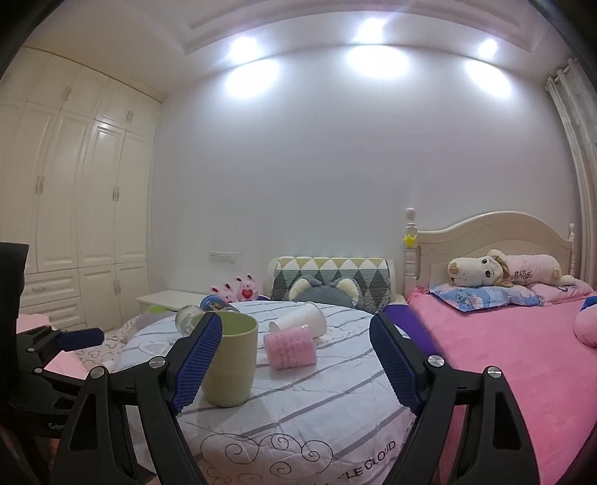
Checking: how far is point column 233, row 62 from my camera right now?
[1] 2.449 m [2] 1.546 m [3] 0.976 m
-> [2]
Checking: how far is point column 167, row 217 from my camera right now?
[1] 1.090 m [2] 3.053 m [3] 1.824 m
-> [3]
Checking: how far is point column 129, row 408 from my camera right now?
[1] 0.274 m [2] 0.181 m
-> [2]
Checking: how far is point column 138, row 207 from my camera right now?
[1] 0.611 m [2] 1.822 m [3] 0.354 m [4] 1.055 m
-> [2]
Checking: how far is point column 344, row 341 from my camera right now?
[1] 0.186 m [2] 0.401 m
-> [2]
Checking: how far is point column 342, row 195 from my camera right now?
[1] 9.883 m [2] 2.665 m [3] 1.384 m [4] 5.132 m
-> [3]
